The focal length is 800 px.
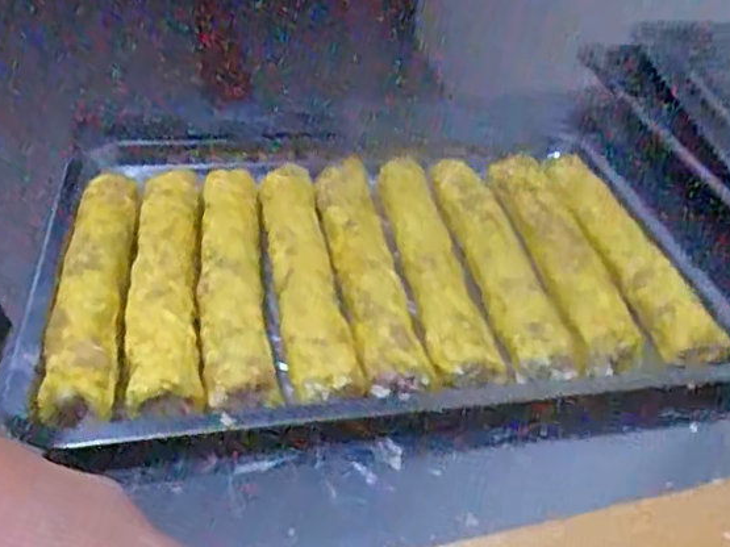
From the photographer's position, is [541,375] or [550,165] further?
[550,165]

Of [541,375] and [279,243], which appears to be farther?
[279,243]

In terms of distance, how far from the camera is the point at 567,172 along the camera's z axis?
569 mm

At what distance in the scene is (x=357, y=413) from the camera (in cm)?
42.7

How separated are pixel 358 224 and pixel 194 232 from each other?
10.9cm

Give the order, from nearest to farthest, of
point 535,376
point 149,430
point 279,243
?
point 149,430
point 535,376
point 279,243

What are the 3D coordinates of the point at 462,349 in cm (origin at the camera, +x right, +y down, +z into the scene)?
(5.5, 4.3, 45.5)

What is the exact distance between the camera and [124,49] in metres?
0.603

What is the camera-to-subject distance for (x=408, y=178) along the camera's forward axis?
59.1 cm

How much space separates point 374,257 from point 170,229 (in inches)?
5.32

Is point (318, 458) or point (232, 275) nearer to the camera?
point (318, 458)

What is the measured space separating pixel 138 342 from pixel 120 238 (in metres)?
0.095

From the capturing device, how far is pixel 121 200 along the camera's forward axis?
562 mm

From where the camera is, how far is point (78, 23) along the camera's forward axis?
1.936 ft

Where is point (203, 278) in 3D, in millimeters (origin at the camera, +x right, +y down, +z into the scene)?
(-99, 3, 500)

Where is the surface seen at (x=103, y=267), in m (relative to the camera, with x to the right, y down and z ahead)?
(-0.158, -0.004, 0.494)

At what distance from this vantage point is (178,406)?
1.369 feet

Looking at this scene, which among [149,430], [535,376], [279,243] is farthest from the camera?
[279,243]

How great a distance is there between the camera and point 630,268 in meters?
0.531

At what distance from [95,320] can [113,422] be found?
73 millimetres

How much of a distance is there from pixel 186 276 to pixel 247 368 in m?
0.094

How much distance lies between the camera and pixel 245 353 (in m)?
0.444

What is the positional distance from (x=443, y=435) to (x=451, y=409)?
0.049 ft
